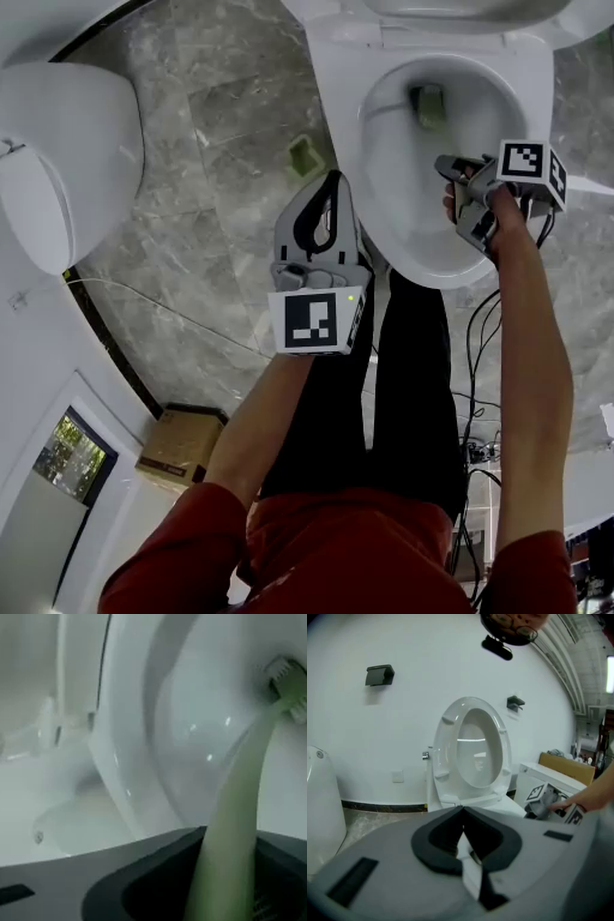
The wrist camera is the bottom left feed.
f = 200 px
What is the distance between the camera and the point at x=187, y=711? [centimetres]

26.3

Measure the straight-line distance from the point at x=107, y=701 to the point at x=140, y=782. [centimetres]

9.5

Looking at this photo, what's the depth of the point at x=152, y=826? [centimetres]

23.6

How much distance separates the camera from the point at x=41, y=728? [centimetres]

24.7

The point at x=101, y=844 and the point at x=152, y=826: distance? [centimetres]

69.3

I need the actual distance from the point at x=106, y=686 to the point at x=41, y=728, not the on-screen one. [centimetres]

10.6

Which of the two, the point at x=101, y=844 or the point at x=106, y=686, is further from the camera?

point at x=101, y=844

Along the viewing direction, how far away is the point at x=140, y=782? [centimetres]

24.1

